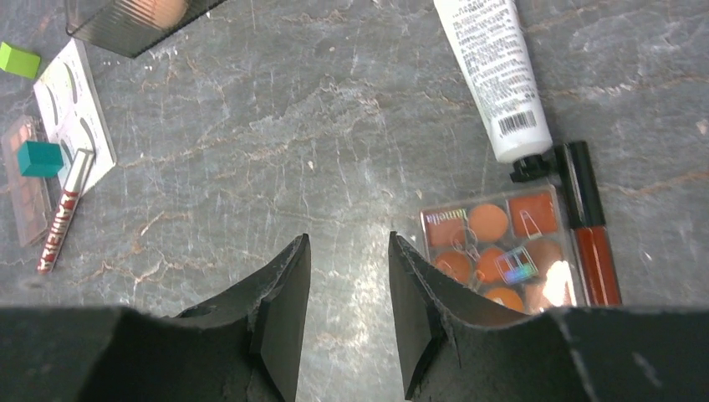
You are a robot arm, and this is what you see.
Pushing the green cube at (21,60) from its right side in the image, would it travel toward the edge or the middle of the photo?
the edge

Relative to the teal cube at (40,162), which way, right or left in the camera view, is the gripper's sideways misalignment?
right

